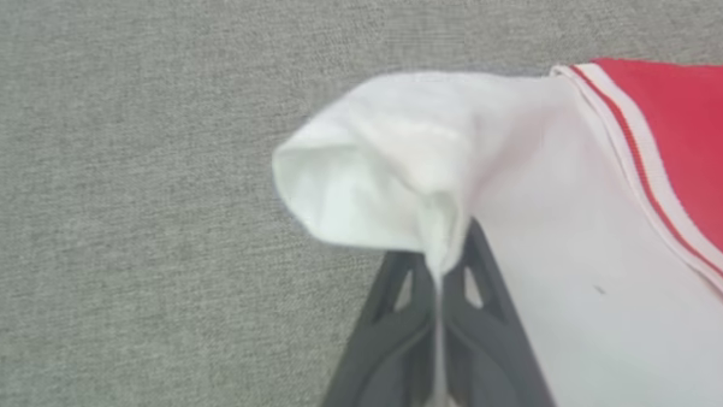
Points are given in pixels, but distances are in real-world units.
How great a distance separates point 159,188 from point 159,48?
0.199 ft

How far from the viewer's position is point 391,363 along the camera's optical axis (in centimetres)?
7.3

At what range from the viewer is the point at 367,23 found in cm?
22.4

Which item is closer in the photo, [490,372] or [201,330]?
[490,372]

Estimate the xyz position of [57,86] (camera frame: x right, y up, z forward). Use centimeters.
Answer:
(-10.6, 4.2, 22.3)

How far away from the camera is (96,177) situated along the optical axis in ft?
0.66

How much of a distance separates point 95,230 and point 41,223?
18 mm

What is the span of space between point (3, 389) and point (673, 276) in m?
0.19

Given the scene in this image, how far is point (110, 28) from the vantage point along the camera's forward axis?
0.23m

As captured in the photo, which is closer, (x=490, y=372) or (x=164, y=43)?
(x=490, y=372)

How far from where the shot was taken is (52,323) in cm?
18.1

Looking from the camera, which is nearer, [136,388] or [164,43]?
[136,388]

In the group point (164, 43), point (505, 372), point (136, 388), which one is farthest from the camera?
point (164, 43)

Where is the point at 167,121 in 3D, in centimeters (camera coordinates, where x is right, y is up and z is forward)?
(-6.5, 2.8, 21.1)

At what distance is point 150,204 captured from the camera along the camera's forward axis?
0.642ft

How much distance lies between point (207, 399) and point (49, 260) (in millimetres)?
67

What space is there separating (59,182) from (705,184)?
0.21 metres

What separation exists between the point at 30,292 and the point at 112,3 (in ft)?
0.39

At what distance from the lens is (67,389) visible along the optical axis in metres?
0.17

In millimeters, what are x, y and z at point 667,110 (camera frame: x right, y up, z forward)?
(102, 31, 183)

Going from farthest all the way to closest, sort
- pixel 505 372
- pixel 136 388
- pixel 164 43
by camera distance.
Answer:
1. pixel 164 43
2. pixel 136 388
3. pixel 505 372

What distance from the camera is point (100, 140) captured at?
209 millimetres

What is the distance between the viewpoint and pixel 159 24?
23.3cm
